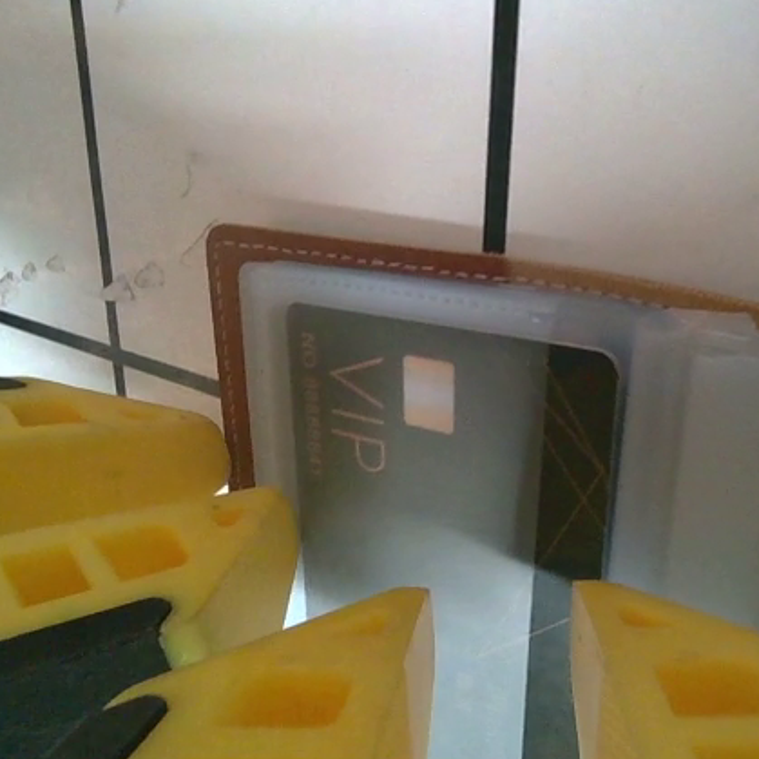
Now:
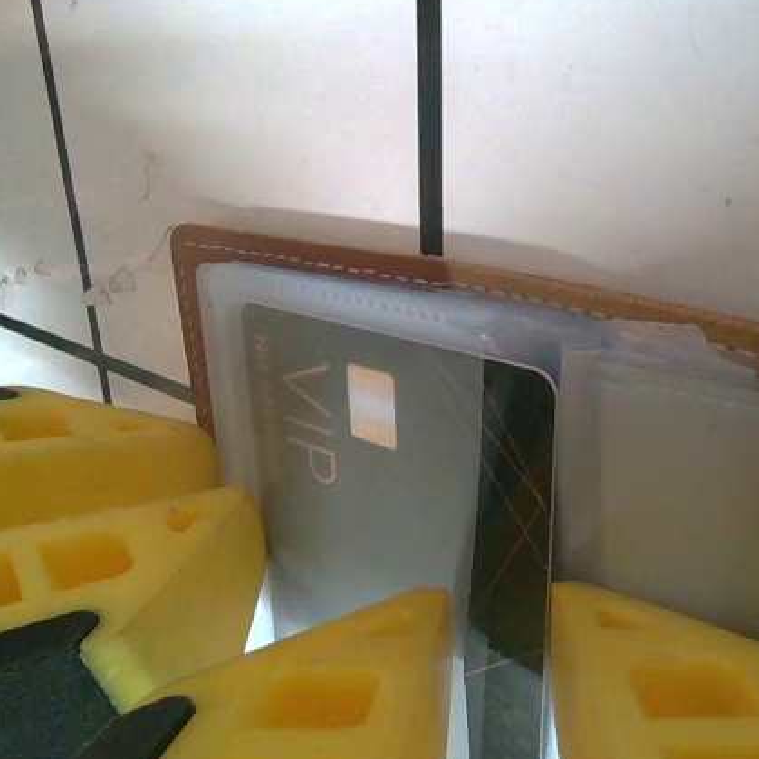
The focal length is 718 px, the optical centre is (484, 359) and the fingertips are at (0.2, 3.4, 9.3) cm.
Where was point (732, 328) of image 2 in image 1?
out of view
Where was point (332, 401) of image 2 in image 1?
[385, 392]
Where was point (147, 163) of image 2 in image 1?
[188, 162]
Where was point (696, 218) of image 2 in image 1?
[752, 222]
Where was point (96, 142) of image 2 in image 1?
[132, 140]
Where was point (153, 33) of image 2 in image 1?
[206, 33]
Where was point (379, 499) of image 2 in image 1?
[433, 480]
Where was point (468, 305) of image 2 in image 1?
[531, 298]
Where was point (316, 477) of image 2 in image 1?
[362, 466]
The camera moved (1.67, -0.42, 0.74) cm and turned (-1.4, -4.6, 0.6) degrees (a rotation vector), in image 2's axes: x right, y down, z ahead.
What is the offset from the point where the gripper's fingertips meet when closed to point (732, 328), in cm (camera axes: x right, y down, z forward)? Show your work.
Same point in image 1: out of view, so can't triangulate
Depth ≈ 7.5 cm
Right of the camera = (x − centre x) × depth / focal length = (732 − 484) × 7.5 / 718 = 2.6 cm
Down from the camera = (y − centre y) × depth / focal length = (328 − 359) × 7.5 / 718 = -0.3 cm
Offset = (right, down, depth) − fingertips = (2.6, -0.3, 7.5) − (0.2, 3.4, 9.3) = (2.4, -3.7, -1.8) cm
Between the fingers? no
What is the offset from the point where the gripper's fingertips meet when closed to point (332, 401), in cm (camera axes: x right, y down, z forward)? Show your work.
Same point in image 1: (385, 392)
Lens distortion: small
Without the rotation = (385, 392) rotated by (1.4, 4.6, -0.6) degrees = (444, 375)
Shift in x = 444 − 332 = 112 px
Pixels from centre = 444 − 484 = -40 px
Depth = (focal length × move right − pixels from centre × move ahead) / shift = (718 × 1.67 − (-40) × 0.74) / 112 = (1199.06 − (-29.6)) / 112 = 1228.66 / 112 = 11.0 cm
Right of the camera = (x − centre x) × depth / focal length = (332 − 484) × 11.0 / 718 = -2.3 cm
Down from the camera = (y − centre y) × depth / focal length = (401 − 359) × 11.0 / 718 = 0.6 cm
Offset = (right, down, depth) − fingertips = (-2.3, 0.6, 11.0) − (0.2, 3.4, 9.3) = (-2.5, -2.8, 1.7) cm
Between the fingers? no
